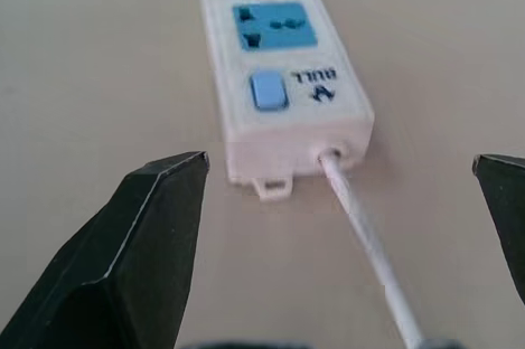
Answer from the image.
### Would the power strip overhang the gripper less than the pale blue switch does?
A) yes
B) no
B

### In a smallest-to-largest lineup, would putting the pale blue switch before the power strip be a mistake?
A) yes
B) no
B

